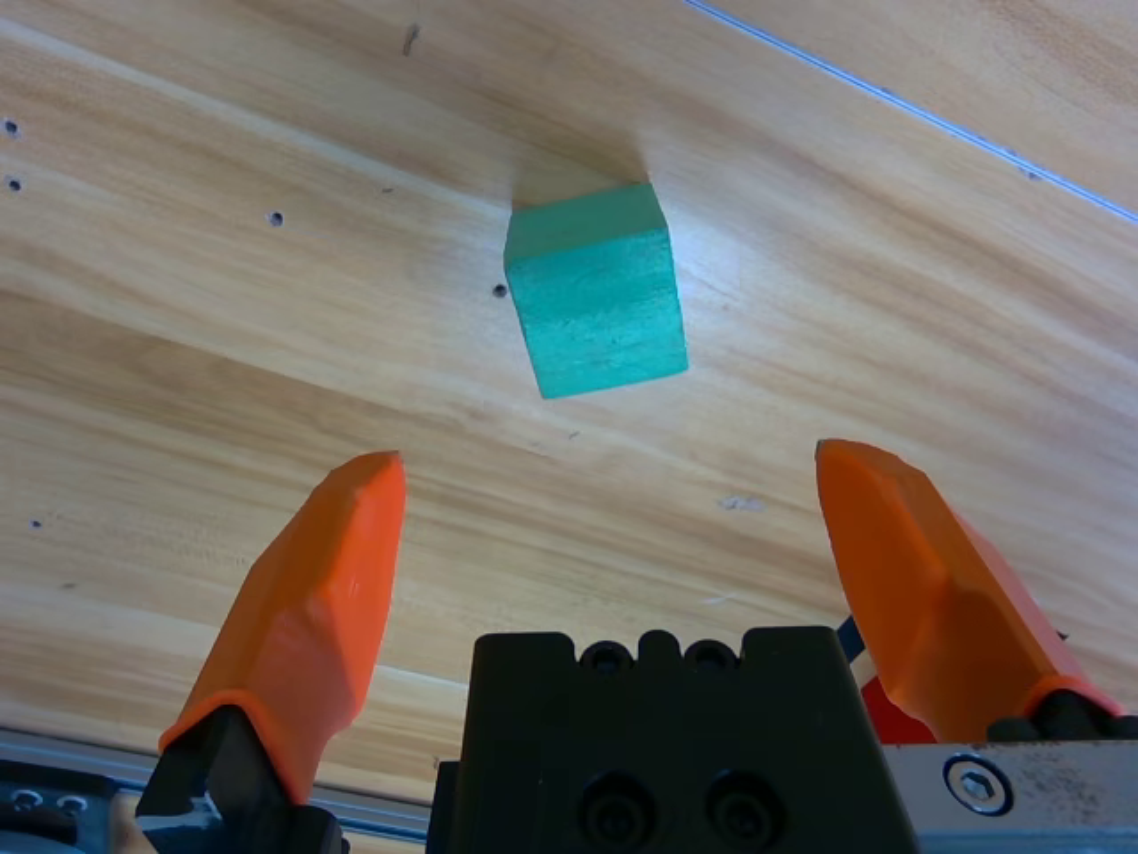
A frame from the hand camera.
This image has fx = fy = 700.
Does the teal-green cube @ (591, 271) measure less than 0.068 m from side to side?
yep
